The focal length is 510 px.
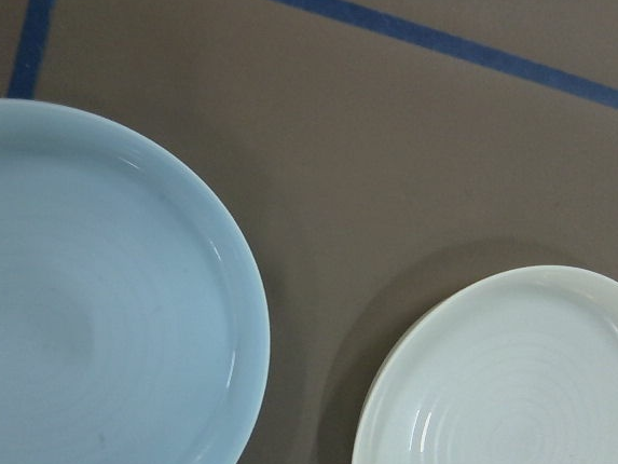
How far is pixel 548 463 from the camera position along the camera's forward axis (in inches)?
9.65

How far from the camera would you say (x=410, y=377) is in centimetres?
22.6

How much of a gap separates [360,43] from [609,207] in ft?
0.471

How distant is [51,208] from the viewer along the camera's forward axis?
18.9 centimetres

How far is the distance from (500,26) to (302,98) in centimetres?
9.9

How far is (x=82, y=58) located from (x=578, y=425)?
278mm

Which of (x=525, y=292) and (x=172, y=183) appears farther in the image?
(x=525, y=292)

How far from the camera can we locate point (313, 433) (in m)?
0.220

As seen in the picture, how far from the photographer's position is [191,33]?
0.204m

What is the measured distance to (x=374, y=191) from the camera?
0.223 metres

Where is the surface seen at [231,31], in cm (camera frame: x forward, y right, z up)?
(20.7, -3.1, 8.1)

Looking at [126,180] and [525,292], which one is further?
[525,292]

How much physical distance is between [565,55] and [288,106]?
0.135 m

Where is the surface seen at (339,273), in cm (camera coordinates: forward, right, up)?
(22.0, 1.3, -1.8)

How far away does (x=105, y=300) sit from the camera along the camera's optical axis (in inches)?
7.66

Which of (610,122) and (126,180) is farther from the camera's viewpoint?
(610,122)

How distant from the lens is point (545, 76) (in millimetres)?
243

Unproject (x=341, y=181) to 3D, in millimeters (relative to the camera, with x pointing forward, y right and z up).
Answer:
(219, 14, 21)

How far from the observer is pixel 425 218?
0.749 ft

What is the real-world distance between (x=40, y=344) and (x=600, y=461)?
10.43 inches

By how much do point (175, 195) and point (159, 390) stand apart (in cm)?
7.8
